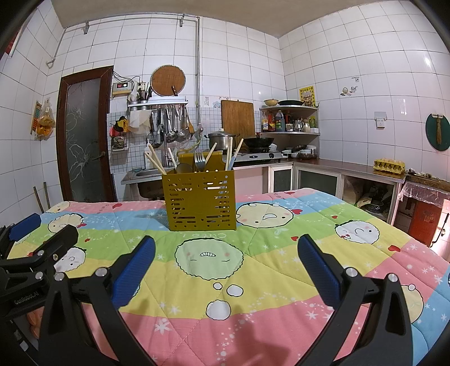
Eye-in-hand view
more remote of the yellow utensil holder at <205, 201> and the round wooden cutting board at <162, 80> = the round wooden cutting board
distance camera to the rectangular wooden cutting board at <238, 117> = 188 centimeters
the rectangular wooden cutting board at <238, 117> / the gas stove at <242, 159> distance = 71 centimeters
